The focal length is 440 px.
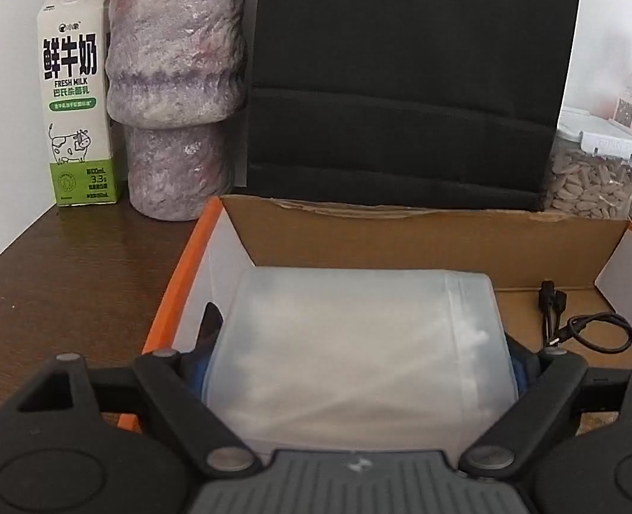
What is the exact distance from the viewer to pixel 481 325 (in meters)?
0.116

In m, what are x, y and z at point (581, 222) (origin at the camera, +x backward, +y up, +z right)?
(-0.299, 0.024, 0.204)

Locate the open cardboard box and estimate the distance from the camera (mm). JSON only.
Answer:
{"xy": [425, 231], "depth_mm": 303}

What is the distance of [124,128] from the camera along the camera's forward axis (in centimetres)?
41.0

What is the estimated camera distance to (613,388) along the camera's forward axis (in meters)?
0.078

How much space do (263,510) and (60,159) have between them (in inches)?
17.33

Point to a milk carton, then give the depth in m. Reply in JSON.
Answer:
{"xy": [77, 88], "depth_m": 0.357}

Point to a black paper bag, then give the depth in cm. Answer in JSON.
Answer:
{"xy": [412, 47], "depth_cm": 30.6}

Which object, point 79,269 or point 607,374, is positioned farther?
point 79,269

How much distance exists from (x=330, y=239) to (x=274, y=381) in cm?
20.5

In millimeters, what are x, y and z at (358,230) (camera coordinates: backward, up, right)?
(-303, 18, 29)

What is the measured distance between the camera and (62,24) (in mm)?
322

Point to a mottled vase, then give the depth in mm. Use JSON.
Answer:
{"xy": [176, 82], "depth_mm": 325}

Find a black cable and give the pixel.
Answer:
[584, 326]

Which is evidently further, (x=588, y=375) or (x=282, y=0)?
(x=282, y=0)

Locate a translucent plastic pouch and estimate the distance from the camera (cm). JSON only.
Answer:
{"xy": [359, 351], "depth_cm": 11.4}

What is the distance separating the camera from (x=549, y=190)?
0.359 m

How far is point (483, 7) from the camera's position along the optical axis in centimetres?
28.1

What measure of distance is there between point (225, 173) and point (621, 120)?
0.425 meters

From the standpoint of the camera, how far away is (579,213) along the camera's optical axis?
0.362m

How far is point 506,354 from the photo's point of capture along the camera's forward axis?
10.7 centimetres

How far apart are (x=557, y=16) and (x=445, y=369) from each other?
0.307 m

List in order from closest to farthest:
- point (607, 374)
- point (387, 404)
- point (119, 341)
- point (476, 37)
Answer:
point (607, 374)
point (387, 404)
point (119, 341)
point (476, 37)
